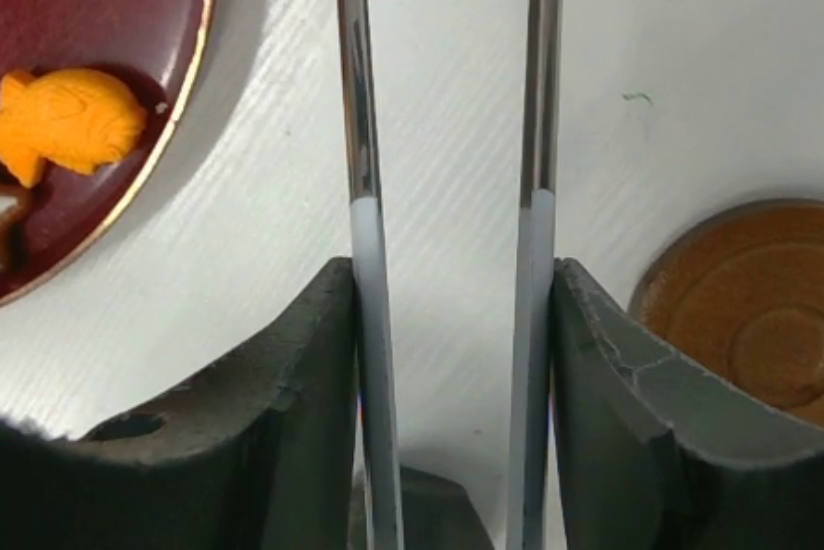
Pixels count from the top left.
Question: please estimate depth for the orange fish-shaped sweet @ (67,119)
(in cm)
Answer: 25.9 cm

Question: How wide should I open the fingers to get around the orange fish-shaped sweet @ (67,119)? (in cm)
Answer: 4.2 cm

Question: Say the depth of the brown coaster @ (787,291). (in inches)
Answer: 10.7 in

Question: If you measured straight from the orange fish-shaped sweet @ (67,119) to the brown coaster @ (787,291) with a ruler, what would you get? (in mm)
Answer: 247 mm

